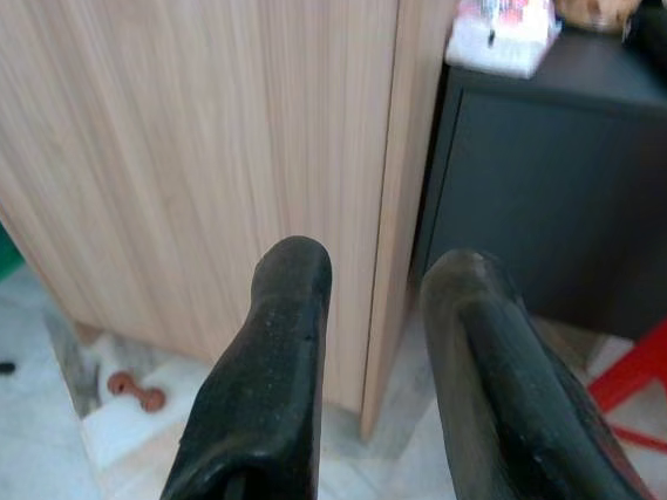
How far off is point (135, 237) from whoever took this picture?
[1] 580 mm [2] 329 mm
1
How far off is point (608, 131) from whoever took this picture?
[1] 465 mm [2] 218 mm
1
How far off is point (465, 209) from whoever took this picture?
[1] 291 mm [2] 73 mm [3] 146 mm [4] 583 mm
4
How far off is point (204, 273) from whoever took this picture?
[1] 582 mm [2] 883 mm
1
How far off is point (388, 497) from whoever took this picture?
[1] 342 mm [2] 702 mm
2
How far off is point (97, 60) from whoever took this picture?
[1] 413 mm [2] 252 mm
1
